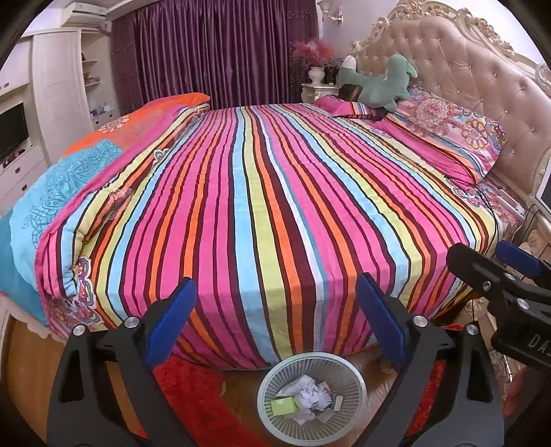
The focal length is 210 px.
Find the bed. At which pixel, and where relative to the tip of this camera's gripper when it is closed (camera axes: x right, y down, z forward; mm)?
(276, 206), offset (2, -71, 317)

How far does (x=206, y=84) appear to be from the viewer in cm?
229.8

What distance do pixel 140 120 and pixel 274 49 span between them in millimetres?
2376

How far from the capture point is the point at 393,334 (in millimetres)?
68

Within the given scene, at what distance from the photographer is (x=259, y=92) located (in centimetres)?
250.5

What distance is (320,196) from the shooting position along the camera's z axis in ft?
1.548

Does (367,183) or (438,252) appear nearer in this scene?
(438,252)

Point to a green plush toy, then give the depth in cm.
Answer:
(379, 86), 92.9 cm

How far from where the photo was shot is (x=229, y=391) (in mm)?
521

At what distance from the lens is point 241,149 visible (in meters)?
0.704

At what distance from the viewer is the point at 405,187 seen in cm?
49.6

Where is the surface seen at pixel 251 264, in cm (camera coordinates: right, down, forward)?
(-3.9, 6.6, 34.1)

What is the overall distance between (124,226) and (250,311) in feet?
1.183

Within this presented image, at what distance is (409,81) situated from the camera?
807 millimetres

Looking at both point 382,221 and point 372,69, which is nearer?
point 382,221

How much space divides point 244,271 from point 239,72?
9.461 feet

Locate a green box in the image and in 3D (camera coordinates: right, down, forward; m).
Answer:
(284, 406), at (0.024, 0.465, 0.391)

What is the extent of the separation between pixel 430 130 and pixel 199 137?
3.391 ft

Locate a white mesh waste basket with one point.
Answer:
(265, 389)

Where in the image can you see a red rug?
[193, 389]

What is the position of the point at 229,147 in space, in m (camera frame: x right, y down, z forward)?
(-0.169, -0.280, 0.731)

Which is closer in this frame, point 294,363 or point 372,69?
point 294,363
